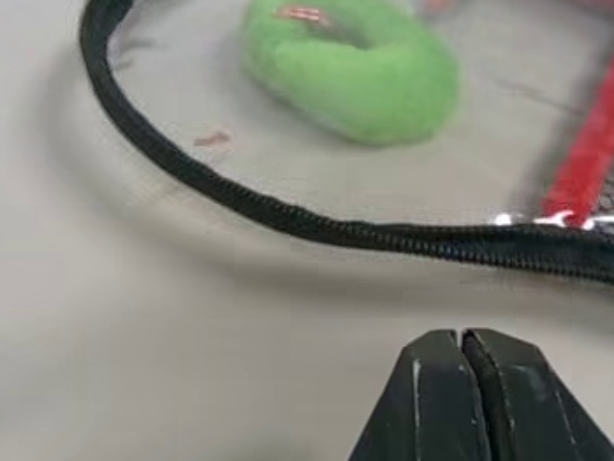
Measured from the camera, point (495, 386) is 7 centimeters away.
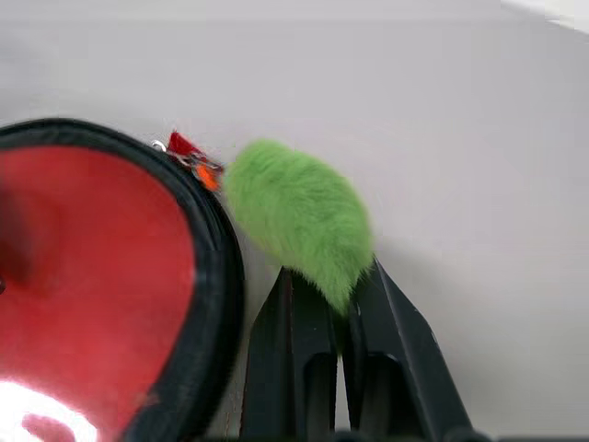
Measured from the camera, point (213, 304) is 11 centimeters away.
